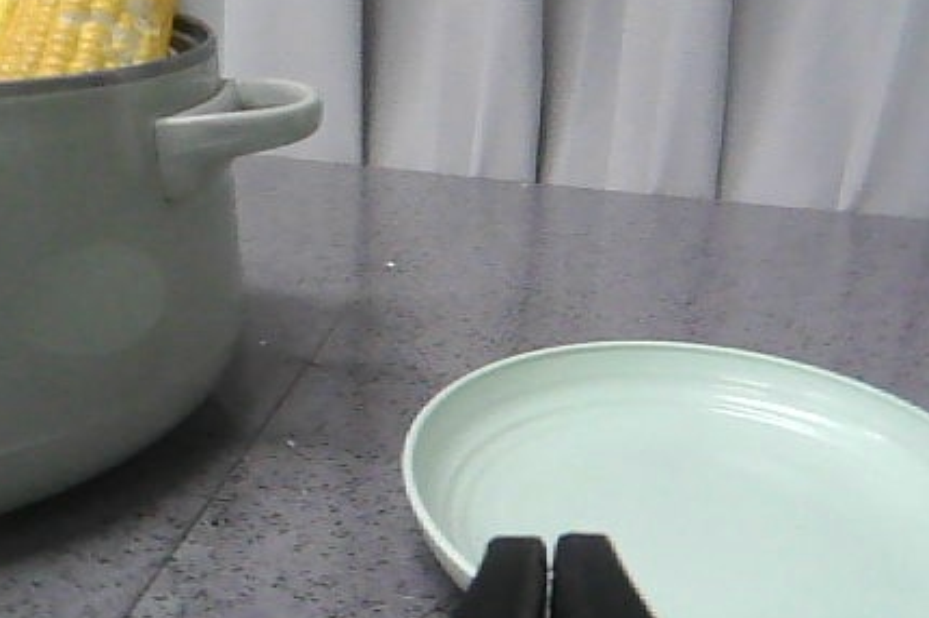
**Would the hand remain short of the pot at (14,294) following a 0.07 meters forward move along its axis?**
Yes.

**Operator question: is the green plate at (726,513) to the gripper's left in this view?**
No.

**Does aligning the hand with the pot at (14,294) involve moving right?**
No.

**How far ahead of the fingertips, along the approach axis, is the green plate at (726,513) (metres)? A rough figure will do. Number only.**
0.21

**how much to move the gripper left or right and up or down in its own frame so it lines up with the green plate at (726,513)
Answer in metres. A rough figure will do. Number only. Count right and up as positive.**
(0.06, -0.11)

